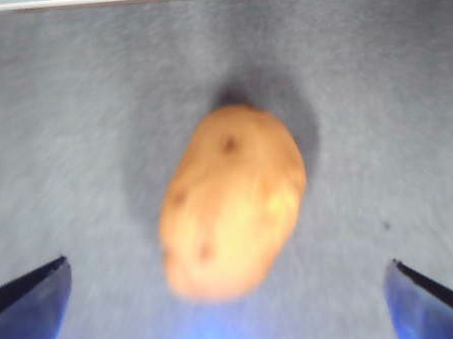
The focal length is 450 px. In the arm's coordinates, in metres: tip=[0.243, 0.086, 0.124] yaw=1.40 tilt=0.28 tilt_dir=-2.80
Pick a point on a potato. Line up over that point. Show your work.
Potato: at (235, 192)
Going straight down, the gripper lands at: (254, 223)
Gap right in the picture ≈ -0.008 m
Gap up in the picture ≈ 0.013 m
Picture right, in the arm's axes = (cos(yaw), sin(yaw)) = (cos(1.40), sin(1.40)) = (0.170, 0.985)
Picture up, in the arm's axes = (-sin(yaw), cos(yaw)) = (-0.985, 0.170)
Move = gap right · picture right + gap up · picture up = -0.008 · (0.170, 0.985) + 0.013 · (-0.985, 0.170) = (-0.014, -0.006) m
Target = tip + move = (0.243, 0.086) + (-0.014, -0.006) = (0.229, 0.080) m
Distance to move = √((-0.014)² + (-0.006)²) = 0.015 m
Already lined up (within 0.02 m)? 0.015 < 0.02, so yes
